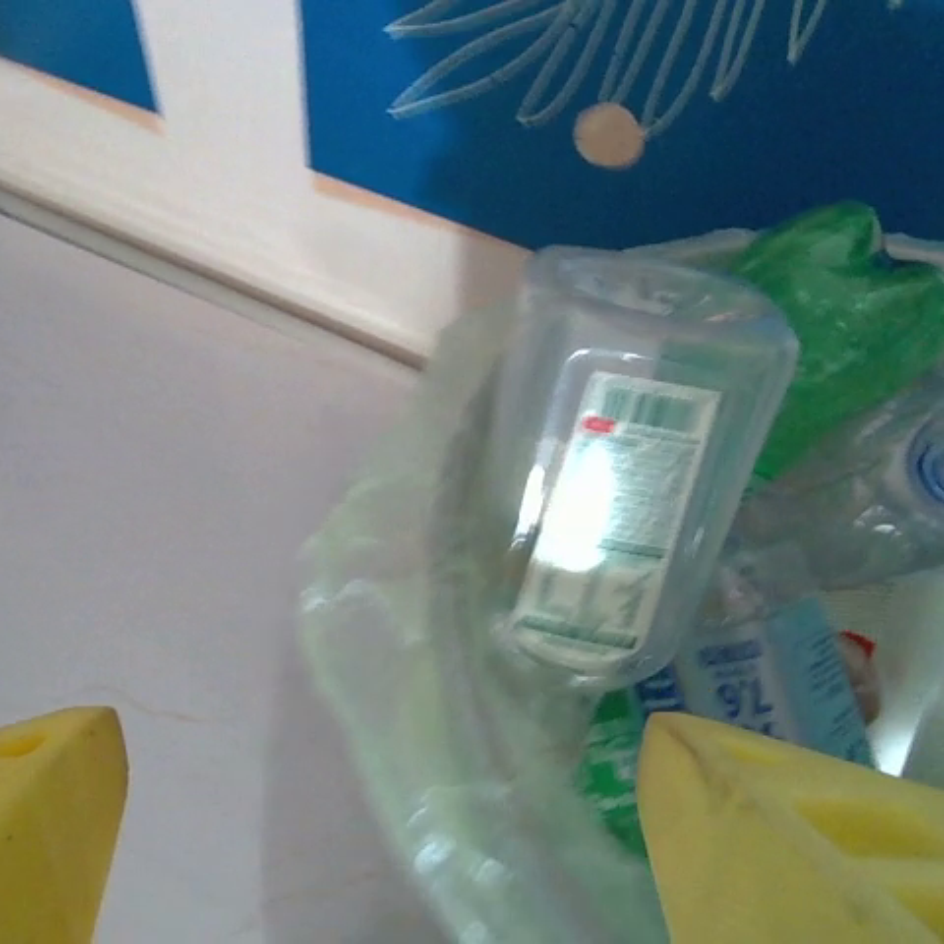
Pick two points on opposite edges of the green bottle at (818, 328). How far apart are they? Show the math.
Physical span ≈ 5.9 cm
Endpoints: (756, 238), (872, 407)
Span in the image = sqrt((872 - 756)^2 + (407 - 238)^2) = 205 px
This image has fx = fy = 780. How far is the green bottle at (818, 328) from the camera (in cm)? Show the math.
Distance = focal length * physical span / span in the image = 780 * 5.9 / 205 = 22.4 cm
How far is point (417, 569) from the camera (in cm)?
18.3
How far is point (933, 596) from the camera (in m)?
0.250
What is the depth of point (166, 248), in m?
0.656
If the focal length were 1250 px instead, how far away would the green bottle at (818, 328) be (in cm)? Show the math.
Distance = focal length * physical span / span in the image = 1250 * 5.9 / 205 = 36.0 cm
